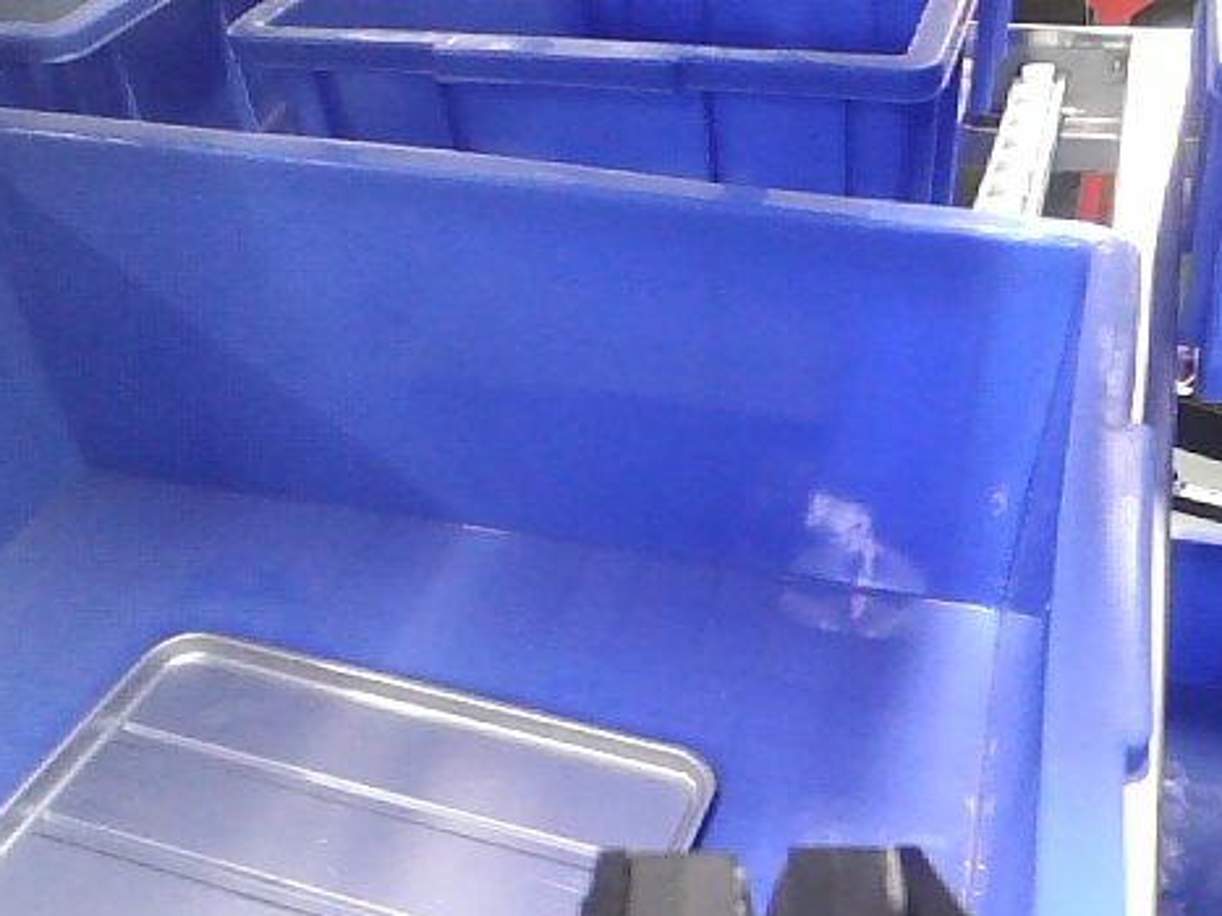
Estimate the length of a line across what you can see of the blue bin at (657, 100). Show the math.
Physical size ≈ 34.8 cm
Edges: (286, 100), (956, 100)
Apparent size = 956 − 286 = 670 px
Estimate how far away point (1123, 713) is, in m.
0.287
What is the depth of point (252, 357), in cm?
56.3
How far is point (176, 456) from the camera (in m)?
0.613
